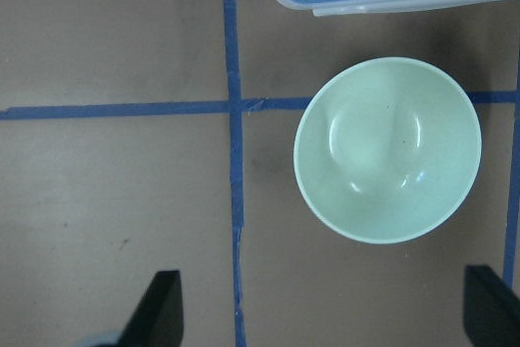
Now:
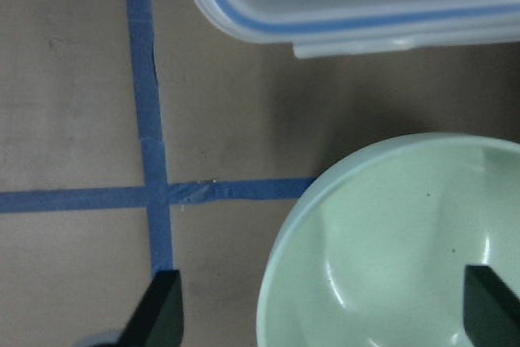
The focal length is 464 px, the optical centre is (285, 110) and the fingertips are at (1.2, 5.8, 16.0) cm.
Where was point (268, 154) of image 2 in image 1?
[297, 82]
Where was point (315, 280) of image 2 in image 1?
[323, 154]
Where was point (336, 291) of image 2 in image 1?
[335, 161]
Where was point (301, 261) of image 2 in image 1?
[316, 139]
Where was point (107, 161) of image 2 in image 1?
[208, 85]
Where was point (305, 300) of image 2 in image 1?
[318, 161]
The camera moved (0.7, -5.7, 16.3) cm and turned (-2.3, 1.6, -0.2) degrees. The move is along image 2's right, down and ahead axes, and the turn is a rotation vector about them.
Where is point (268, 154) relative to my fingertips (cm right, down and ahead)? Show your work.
Match in image 1: (297, 82)
Lens distortion: small
With the camera's turn undone = (297, 82) rotated by (2.3, -1.6, 0.2) degrees = (284, 63)
Shift in y = 63 - 154 = -91 px
Pixels from centre = 63 - 110 = -47 px
Depth = (focal length * move down - pixels from centre * move ahead) / shift = (464 * (-5.7) - (-47) * 16.3) / (-91) = (-2644.8 - (-766.1)) / (-91) = -1878.7 / (-91) = 20.6 cm
Right of the camera = (x - centre x) * depth / focal length = (268 - 285) * 20.6 / 464 = -0.8 cm
Down from the camera = (y - centre y) * depth / focal length = (154 - 110) * 20.6 / 464 = 2.0 cm
From the fingertips = (right, down, depth) - fingertips = (-0.8, 2.0, 20.6) - (1.2, 5.8, 16.0) = (-2.0, -3.8, 4.6) cm
Between the fingers? no
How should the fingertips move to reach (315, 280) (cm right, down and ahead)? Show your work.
Match in image 1: (323, 154)
Lens distortion: small
With the camera's turn undone = (323, 154) rotated by (2.3, -1.6, 0.2) degrees = (310, 135)
Shift in y = 135 - 280 = -145 px
Pixels from centre = 135 - 110 = 25 px
Depth = (focal length * move down - pixels from centre * move ahead) / shift = (464 * (-5.7) - 25 * 16.3) / (-145) = (-2644.8 - 407.5) / (-145) = -3052.3 / (-145) = 21.1 cm
Right of the camera = (x - centre x) * depth / focal length = (315 - 285) * 21.1 / 464 = 1.4 cm
Down from the camera = (y - centre y) * depth / focal length = (280 - 110) * 21.1 / 464 = 7.7 cm
From the fingertips = (right, down, depth) - fingertips = (1.4, 7.7, 21.1) - (1.2, 5.8, 16.0) = (0.2, 1.9, 5.1) cm
Between the fingers? no
